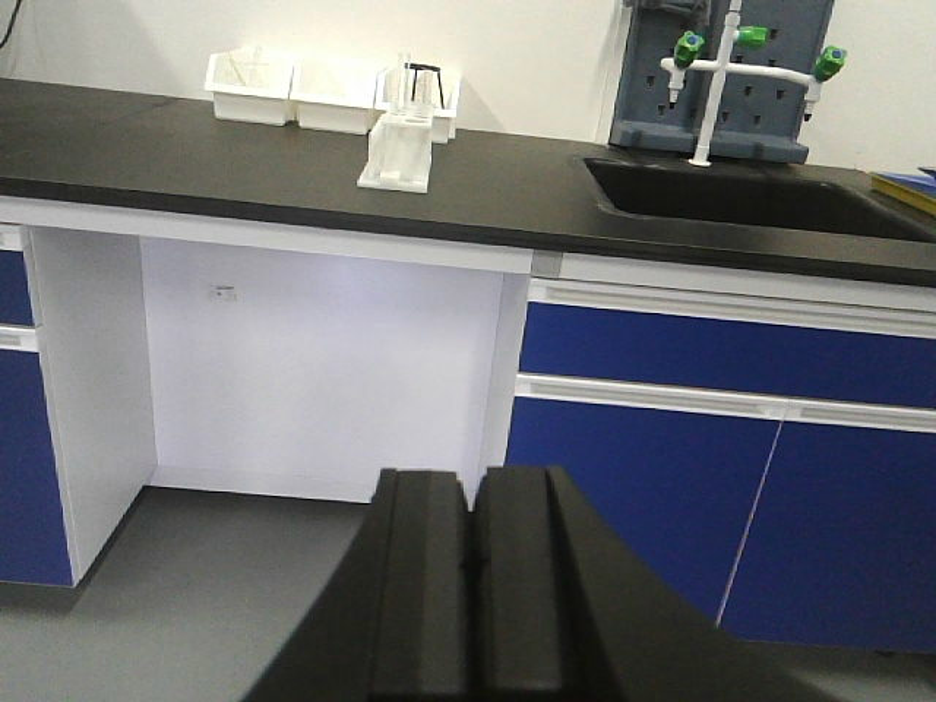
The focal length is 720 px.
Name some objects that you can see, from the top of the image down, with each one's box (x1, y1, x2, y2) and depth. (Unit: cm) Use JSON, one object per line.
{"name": "white lab faucet", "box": [660, 0, 847, 167], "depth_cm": 119.3}
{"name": "gray drying rack", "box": [610, 0, 834, 162], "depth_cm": 155.6}
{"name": "white plastic bin", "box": [205, 47, 295, 126], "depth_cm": 143.1}
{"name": "white plastic bin", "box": [291, 60, 377, 135], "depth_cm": 156.1}
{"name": "white plastic bin", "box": [376, 67, 461, 143], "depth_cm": 138.7}
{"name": "white plastic stand", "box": [357, 105, 433, 193], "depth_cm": 104.3}
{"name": "black sink", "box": [585, 159, 936, 241], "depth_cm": 142.7}
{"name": "yellow and blue book", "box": [870, 168, 936, 216], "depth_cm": 128.7}
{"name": "blue cabinet", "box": [521, 303, 936, 408], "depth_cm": 101.4}
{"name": "blue cabinet", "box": [507, 398, 778, 619], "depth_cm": 108.9}
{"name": "blue cabinet", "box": [724, 424, 936, 651], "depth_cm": 113.8}

